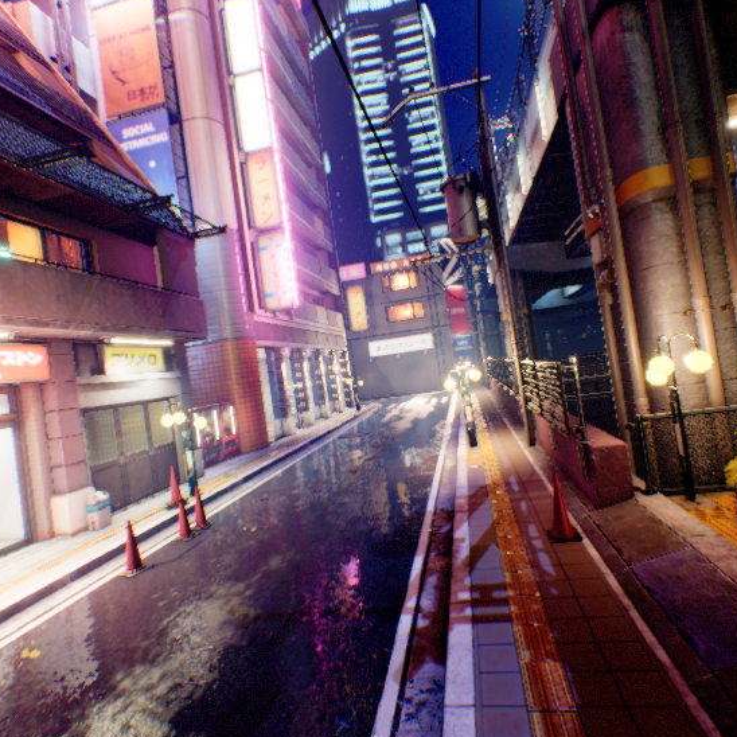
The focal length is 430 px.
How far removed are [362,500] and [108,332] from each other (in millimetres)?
6719

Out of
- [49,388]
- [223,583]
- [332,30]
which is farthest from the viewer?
[332,30]

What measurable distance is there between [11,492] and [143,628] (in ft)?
22.0

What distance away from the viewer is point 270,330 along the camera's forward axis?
20.0 metres

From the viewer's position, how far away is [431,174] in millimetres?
67524

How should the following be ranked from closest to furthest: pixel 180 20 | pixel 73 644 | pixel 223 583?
pixel 73 644 < pixel 223 583 < pixel 180 20

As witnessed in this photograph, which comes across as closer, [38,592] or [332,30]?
[38,592]

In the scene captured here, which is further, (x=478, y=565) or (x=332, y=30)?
(x=332, y=30)

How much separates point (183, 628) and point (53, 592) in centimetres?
314

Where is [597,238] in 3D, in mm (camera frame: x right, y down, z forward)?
(4547, -2574, 8234)

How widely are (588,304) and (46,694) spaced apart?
2246 inches

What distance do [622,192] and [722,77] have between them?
2.71 m

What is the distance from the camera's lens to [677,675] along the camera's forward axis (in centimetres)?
316

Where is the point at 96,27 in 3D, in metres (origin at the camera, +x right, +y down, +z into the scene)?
(-10.73, -13.52, 17.15)

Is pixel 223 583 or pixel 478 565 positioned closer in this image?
pixel 478 565

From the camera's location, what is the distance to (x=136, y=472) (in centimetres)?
1148

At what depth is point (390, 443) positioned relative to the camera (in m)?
15.9

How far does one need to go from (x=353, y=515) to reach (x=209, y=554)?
2.61 m

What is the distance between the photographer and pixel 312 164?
3149cm

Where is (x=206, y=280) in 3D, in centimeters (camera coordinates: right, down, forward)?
(-644, -355, 1744)

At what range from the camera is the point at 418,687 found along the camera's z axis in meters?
3.76

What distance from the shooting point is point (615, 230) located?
7150mm

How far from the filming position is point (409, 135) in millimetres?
68111
